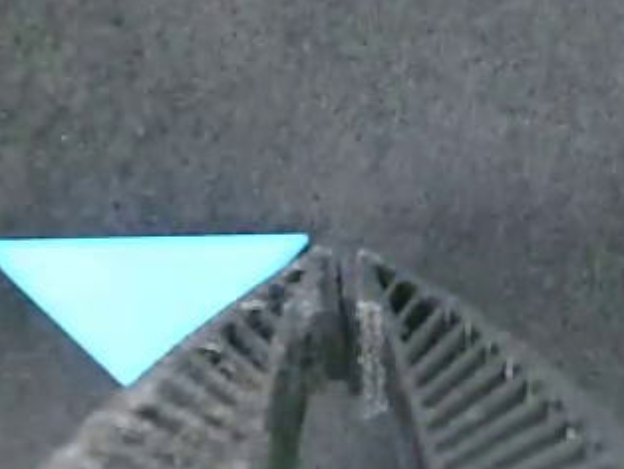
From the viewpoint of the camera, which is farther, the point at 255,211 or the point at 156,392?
the point at 255,211

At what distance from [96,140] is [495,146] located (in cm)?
6.6

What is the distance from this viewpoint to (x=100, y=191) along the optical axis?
15.1cm

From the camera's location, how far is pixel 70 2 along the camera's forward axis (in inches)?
5.96

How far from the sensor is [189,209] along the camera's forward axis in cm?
15.1

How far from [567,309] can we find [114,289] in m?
0.074

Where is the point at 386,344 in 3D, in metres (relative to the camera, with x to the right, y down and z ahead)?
(0.009, 0.014, 0.113)

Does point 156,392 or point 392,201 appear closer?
point 156,392

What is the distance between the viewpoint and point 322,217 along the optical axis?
0.151m

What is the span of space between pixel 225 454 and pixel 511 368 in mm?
33

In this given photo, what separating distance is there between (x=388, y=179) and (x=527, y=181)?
0.079ft

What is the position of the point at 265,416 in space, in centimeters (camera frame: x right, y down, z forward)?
(-0.5, 1.9, 9.8)

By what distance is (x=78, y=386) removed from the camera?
0.150m

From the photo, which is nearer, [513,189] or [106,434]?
[106,434]

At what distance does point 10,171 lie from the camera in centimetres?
15.1

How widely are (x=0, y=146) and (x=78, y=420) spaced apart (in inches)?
1.78

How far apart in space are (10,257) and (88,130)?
23 millimetres

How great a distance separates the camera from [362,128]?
15.2 cm

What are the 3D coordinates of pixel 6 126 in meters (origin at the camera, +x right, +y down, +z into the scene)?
(-0.049, -0.018, 0.151)

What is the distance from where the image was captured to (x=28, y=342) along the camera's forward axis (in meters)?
0.150

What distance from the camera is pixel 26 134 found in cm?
15.1
